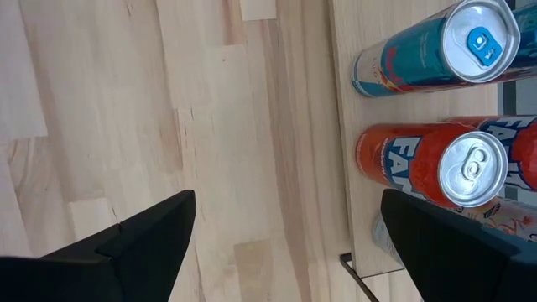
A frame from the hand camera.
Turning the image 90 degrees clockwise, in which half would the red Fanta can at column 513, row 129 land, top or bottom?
bottom
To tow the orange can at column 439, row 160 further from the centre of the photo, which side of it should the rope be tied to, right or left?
right
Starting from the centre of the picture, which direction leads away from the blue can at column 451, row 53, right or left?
left
